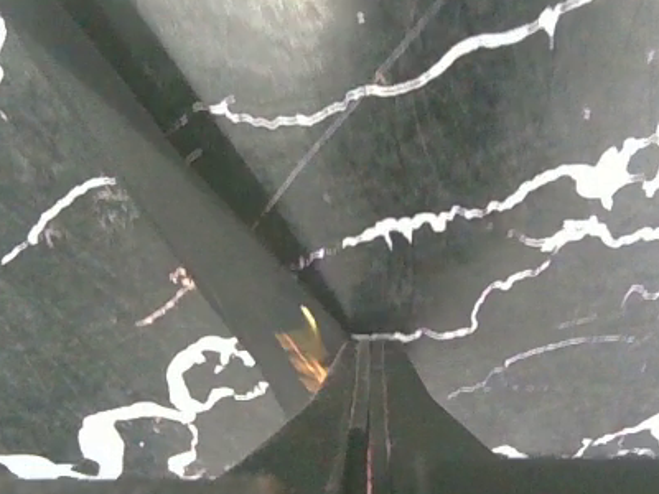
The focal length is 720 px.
What's the distance to the point at (x=353, y=475) from the camera position? Use a full sentence.
=> From the viewpoint of this photo, the point at (x=353, y=475) is 77 mm away.
What depth does the camera see the point at (x=455, y=397) at? Use a full sentence.
=> The z-distance from the camera to the point at (x=455, y=397) is 156 mm.
Would you say the point at (x=493, y=333) is behind the point at (x=500, y=142), depth-wise, from the camera's view? True or false?
=> True
please estimate depth for the point at (x=229, y=333)
Use a full sentence.
=> Looking through the camera, the point at (x=229, y=333) is about 155 mm away.
The point at (x=279, y=422) and the point at (x=327, y=246): which is further from the camera? Use a full sentence.
=> Seen from the camera, of the point at (x=279, y=422) and the point at (x=327, y=246) the further one is the point at (x=279, y=422).
